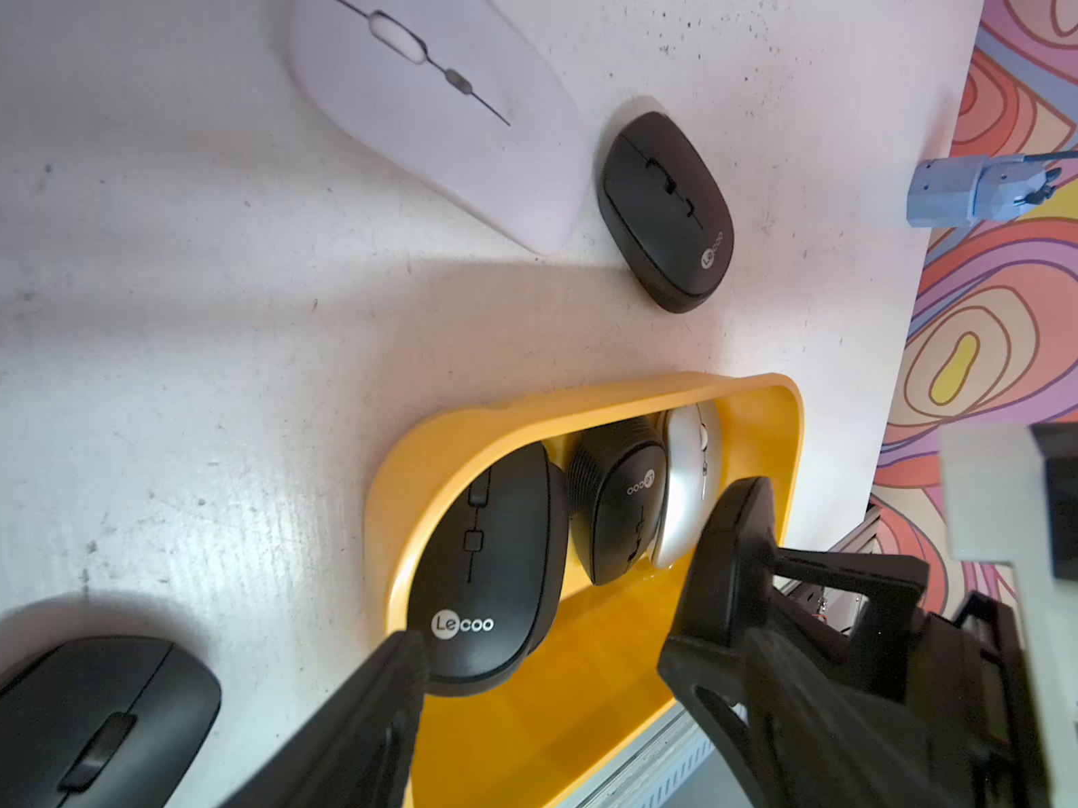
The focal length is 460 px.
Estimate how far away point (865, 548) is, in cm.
67.1
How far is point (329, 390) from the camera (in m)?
0.160
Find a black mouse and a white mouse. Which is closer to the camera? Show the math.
Black mouse: at (661, 202), depth ≈ 21.1 cm
White mouse: at (422, 75), depth ≈ 14.3 cm
Comparison: 14.3 < 21.1
Closer to the camera: white mouse
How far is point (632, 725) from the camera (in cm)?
22.7
